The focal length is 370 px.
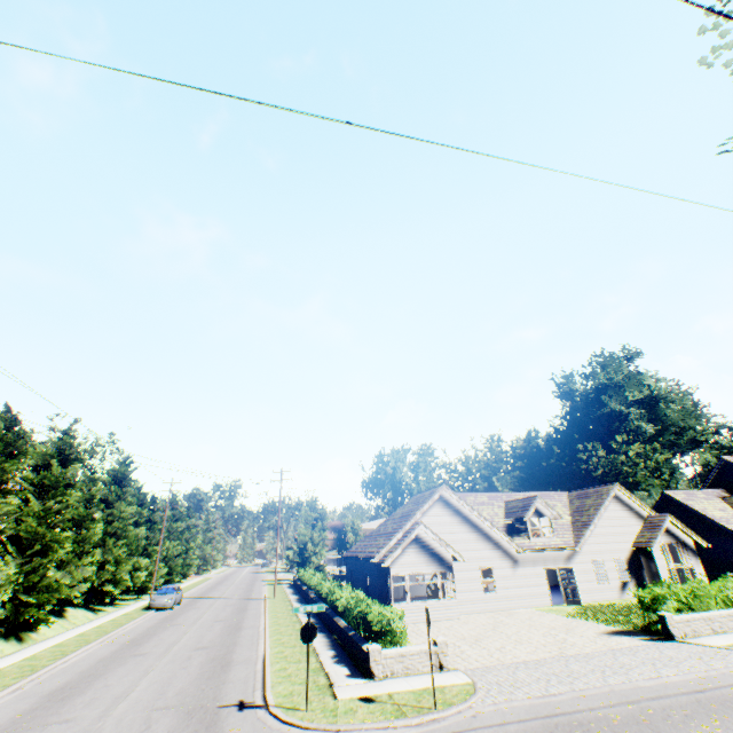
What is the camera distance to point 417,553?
74.9 ft

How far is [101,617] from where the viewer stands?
27.4 m

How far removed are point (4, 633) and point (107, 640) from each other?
16.1ft

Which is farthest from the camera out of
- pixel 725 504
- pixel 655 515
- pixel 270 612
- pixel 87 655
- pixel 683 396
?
pixel 683 396

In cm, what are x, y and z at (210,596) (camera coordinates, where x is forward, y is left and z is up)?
(3878, 1654, -2430)

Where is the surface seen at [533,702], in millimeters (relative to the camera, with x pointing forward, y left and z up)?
(10203, -4639, -9358)

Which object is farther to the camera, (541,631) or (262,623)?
(262,623)

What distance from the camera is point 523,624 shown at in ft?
64.0

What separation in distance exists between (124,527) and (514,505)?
3313 centimetres

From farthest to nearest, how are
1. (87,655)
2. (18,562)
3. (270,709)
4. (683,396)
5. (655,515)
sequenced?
(683,396) > (655,515) > (18,562) > (87,655) > (270,709)

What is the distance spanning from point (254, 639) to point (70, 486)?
15605 mm

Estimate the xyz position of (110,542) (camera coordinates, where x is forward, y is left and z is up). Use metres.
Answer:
(30.47, 21.28, -14.62)

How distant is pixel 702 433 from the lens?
241 ft

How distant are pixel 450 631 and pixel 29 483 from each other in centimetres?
2564

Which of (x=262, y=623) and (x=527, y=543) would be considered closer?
(x=262, y=623)

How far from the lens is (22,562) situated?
20781 mm

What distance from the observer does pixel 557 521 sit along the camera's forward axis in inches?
1152

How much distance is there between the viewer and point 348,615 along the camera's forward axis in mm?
18750

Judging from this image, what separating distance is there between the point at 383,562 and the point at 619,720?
14.3 meters

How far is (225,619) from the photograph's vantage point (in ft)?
82.6

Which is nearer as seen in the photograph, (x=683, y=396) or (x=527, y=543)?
(x=527, y=543)

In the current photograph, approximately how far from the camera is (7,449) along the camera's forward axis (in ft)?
60.0

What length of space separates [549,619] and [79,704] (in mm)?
21596
